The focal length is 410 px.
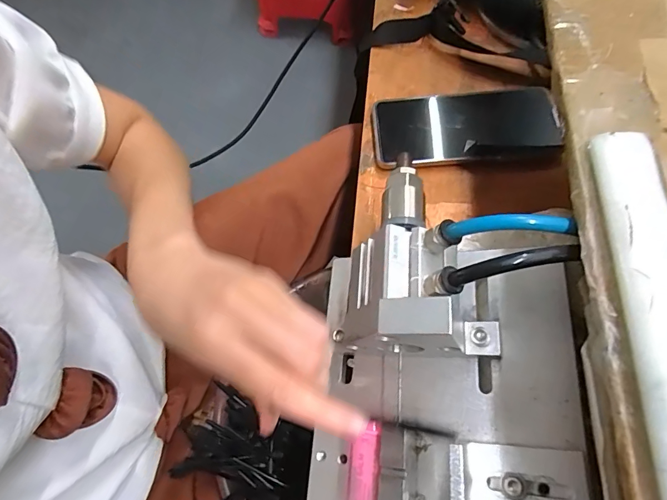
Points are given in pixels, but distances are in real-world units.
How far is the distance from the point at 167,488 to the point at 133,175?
309mm

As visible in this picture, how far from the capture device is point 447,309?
0.201 m

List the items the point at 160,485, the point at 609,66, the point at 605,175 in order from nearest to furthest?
the point at 605,175, the point at 609,66, the point at 160,485

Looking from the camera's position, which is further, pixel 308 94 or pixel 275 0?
pixel 308 94

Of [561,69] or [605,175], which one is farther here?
[561,69]

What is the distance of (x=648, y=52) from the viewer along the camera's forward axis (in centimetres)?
22.8

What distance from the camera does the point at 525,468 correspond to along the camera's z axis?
21.5 cm

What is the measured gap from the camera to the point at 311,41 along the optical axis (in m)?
1.438

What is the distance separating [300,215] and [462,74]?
0.224m

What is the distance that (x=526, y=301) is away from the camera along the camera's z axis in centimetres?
25.4

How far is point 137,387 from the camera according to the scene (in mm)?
352

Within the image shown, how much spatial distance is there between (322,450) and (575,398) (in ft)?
0.508

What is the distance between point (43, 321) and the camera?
0.256m

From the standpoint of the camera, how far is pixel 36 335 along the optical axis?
253 millimetres

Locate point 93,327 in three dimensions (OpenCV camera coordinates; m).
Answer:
(-0.200, 0.065, 0.338)

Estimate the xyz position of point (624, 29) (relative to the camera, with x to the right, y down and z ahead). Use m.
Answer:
(0.171, -0.130, 0.239)

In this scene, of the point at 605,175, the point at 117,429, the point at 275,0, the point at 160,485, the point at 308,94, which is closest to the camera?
the point at 605,175

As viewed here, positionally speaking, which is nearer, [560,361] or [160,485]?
[560,361]

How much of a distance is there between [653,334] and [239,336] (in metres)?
0.167

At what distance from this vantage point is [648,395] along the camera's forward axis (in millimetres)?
144

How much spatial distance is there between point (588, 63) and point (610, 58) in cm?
1.3

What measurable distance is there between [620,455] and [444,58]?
395 mm

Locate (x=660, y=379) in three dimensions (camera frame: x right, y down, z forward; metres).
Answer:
(0.116, 0.046, 0.144)
